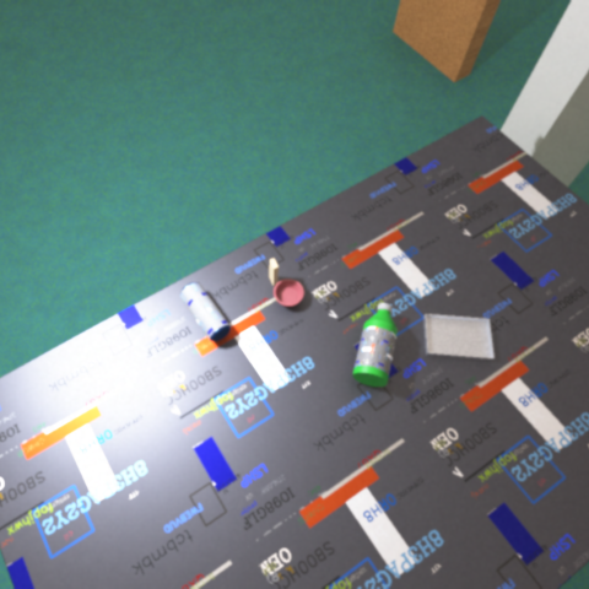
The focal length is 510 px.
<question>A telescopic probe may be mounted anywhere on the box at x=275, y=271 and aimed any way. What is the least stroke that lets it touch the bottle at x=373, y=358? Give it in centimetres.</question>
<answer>21 cm</answer>
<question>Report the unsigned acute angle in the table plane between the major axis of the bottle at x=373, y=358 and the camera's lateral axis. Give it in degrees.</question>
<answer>75°</answer>
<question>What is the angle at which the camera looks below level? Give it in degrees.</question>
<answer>62°</answer>
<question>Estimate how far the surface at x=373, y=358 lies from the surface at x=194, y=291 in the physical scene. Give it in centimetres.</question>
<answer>40 cm</answer>
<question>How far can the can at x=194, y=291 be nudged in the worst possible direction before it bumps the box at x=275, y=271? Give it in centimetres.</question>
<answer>14 cm</answer>
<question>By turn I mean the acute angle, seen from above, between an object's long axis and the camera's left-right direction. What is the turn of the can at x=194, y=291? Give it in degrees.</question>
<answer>54°</answer>
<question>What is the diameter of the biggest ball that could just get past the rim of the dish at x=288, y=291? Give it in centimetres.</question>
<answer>6 cm</answer>
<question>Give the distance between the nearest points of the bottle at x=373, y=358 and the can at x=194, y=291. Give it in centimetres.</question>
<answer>27 cm</answer>
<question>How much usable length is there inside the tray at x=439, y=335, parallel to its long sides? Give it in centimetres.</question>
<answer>13 cm</answer>
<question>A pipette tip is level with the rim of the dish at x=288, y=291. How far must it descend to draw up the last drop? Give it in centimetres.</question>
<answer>2 cm</answer>
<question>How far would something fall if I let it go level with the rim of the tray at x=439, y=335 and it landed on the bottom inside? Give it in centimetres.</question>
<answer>1 cm</answer>
